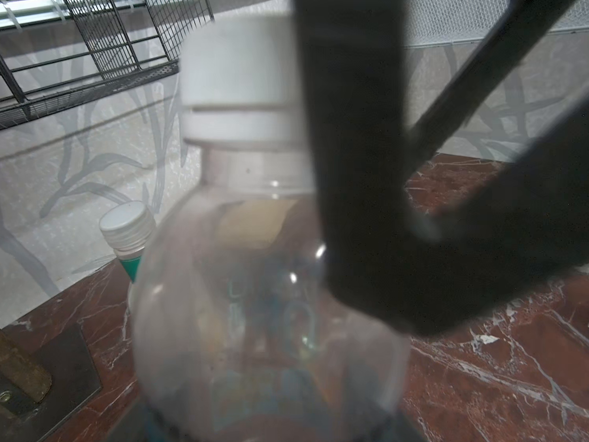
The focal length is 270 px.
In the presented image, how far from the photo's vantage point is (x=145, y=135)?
0.53 metres

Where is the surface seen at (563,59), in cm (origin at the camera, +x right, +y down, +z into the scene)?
(45.5, -26.0, 51.5)

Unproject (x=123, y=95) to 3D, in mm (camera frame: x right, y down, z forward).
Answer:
(-333, -228, 478)

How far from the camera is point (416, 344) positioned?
31.2cm

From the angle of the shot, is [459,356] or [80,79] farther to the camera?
[80,79]

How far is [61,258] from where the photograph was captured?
0.47 m

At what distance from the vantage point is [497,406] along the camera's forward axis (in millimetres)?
262

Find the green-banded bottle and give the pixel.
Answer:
(131, 263)

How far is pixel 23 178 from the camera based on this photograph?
1.308 ft

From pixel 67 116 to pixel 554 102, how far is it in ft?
2.88

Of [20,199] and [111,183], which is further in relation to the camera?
[111,183]

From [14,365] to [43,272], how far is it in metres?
0.25

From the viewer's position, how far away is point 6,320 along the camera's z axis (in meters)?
0.42

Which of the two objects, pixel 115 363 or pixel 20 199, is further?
pixel 20 199

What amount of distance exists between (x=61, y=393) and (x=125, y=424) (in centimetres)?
38.5

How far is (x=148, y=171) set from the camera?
549 millimetres

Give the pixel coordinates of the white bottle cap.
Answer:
(234,79)

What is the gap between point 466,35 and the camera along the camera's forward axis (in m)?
0.57

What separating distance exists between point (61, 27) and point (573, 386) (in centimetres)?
75.7
